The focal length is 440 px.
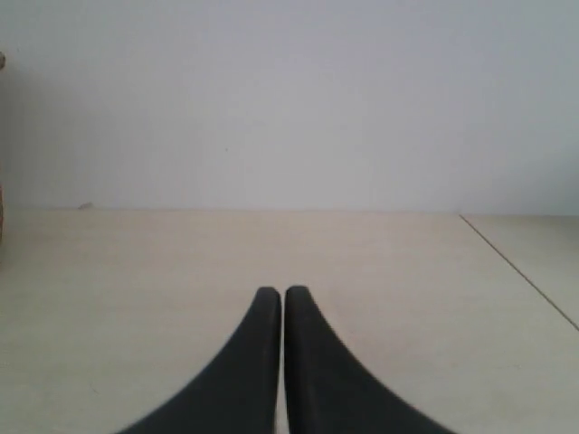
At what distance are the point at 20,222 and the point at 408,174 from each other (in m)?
0.57

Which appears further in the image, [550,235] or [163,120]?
[550,235]

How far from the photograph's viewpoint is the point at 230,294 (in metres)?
0.49

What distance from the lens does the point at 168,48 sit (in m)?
0.59

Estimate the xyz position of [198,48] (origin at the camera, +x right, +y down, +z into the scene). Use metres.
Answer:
(-0.117, -0.197, 0.587)

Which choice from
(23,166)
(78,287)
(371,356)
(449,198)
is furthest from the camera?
(449,198)

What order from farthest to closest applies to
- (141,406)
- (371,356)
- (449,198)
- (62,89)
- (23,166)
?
(449,198), (23,166), (62,89), (371,356), (141,406)

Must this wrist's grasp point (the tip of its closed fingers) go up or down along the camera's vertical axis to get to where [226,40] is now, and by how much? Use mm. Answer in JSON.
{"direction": "up", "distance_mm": 239}

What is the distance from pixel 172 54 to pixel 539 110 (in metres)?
0.53

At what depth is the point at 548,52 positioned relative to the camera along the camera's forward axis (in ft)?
2.05

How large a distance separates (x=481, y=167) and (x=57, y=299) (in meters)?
0.61

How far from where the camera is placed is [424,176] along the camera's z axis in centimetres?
69.5

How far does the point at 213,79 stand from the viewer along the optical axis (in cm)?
60.7

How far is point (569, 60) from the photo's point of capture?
24.83 inches

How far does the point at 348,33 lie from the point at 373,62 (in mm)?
52

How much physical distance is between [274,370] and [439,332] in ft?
1.35

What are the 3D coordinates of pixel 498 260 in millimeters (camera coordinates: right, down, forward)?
(276, 81, 591)

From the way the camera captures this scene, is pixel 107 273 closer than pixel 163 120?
Yes

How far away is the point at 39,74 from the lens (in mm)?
589

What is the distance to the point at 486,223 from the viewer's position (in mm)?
697

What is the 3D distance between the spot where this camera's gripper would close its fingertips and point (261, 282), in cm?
40.3

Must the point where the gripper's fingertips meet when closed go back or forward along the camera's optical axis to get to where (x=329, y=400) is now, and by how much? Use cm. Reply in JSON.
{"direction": "back", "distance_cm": 5.2}

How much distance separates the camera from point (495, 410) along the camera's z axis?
1.184 feet

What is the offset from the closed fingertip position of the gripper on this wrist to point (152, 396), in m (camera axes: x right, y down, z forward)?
(-0.108, 0.126, 0.240)

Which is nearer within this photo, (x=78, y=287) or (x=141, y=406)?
(x=141, y=406)

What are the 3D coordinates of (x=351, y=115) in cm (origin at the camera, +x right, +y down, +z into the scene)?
(9.1, -12.0, 64.2)

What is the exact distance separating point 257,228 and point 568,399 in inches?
16.12
